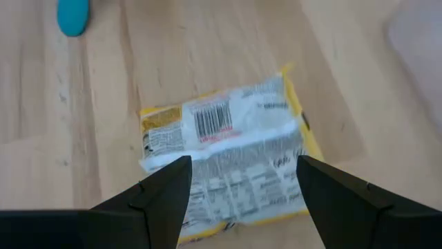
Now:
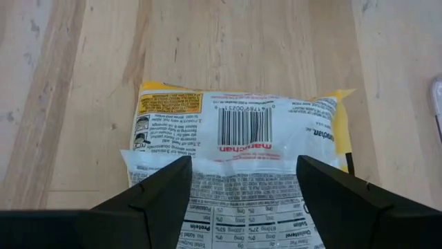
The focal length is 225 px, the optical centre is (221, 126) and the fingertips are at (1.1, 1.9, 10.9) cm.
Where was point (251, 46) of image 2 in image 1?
[215, 54]
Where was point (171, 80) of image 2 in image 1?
[161, 101]
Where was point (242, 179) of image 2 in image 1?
[217, 156]
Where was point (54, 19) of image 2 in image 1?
[72, 88]
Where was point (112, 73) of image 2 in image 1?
[119, 110]
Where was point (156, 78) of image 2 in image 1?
[149, 103]
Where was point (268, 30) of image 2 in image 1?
[227, 36]
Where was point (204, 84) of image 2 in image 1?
[186, 95]
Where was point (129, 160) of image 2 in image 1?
[145, 166]
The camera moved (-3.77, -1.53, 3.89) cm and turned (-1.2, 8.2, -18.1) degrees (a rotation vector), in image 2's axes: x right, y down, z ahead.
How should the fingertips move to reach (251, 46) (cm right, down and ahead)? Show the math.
Same point in image 1: (215, 54)
Lens distortion: small
With the camera's turn undone = (215, 54) rotated by (1.2, -8.2, 18.1) degrees = (207, 45)
Disparity in x = 207 − 251 = -44 px
Pixels from centre = 207 − 221 = -14 px
Depth = (focal length × move right − pixels from centre × move ahead) ÷ disparity = (225 × (-3.77) − (-14) × 3.89) ÷ (-44) = (-848.25 − (-54.46)) ÷ (-44) = -793.79 ÷ (-44) = 18.0 cm
Right of the camera = (x − centre x) × depth ÷ focal length = (251 − 221) × 18.0 ÷ 225 = 2.4 cm
Down from the camera = (y − centre y) × depth ÷ focal length = (46 − 126) × 18.0 ÷ 225 = -6.4 cm
Offset = (right, down, depth) − fingertips = (2.4, -6.4, 18.0) − (1.1, 1.9, 10.9) = (1.3, -8.3, 7.1) cm
Between the fingers? no
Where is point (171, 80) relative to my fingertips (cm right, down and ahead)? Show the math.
Same point in image 1: (161, 101)
Lens distortion: small
With the camera's turn undone = (161, 101) rotated by (1.2, -8.2, 18.1) degrees = (137, 71)
Disparity in x = 137 − 171 = -34 px
Pixels from centre = 137 − 221 = -84 px
Depth = (focal length × move right − pixels from centre × move ahead) ÷ disparity = (225 × (-3.77) − (-84) × 3.89) ÷ (-34) = (-848.25 − (-326.76)) ÷ (-34) = -521.49 ÷ (-34) = 15.3 cm
Right of the camera = (x − centre x) × depth ÷ focal length = (171 − 221) × 15.3 ÷ 225 = -3.4 cm
Down from the camera = (y − centre y) × depth ÷ focal length = (80 − 126) × 15.3 ÷ 225 = -3.1 cm
Offset = (right, down, depth) − fingertips = (-3.4, -3.1, 15.3) − (1.1, 1.9, 10.9) = (-4.5, -5.0, 4.4) cm
Between the fingers? no
